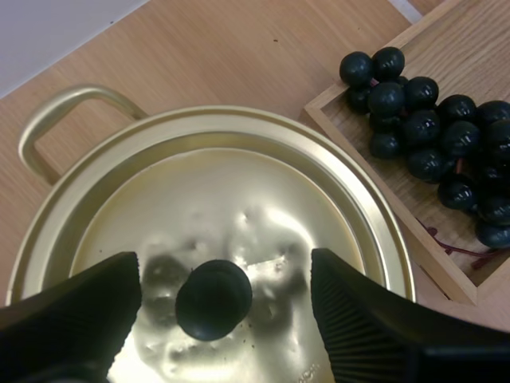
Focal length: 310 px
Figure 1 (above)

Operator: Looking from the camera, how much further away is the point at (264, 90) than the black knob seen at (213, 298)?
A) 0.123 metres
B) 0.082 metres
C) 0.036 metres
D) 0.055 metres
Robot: A
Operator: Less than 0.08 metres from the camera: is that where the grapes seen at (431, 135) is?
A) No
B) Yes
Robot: A
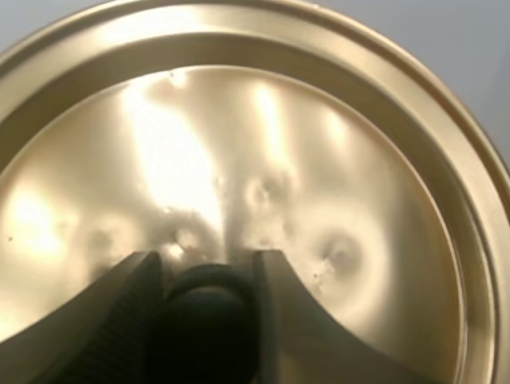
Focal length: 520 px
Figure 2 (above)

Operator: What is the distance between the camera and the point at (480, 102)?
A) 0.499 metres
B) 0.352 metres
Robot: A
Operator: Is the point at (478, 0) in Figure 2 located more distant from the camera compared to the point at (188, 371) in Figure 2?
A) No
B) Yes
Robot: B
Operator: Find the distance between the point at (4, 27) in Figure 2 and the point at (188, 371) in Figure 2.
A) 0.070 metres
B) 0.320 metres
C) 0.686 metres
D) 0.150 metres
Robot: B
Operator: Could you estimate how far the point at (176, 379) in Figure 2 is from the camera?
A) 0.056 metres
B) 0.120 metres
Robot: B
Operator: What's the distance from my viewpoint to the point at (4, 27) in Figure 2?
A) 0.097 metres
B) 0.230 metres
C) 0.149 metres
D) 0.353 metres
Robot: D
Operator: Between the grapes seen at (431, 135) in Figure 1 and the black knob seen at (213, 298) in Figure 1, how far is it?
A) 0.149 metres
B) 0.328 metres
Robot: A
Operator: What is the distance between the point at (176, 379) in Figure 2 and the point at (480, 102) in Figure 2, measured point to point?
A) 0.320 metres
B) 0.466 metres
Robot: B
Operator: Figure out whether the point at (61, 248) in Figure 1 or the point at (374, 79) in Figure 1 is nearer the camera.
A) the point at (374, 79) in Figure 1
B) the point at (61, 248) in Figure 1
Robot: B
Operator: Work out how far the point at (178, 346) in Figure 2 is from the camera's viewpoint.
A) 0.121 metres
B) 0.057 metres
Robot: A
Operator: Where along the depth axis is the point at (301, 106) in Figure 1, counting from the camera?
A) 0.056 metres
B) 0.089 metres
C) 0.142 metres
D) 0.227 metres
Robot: D
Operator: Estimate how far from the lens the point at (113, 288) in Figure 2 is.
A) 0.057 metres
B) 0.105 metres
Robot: B
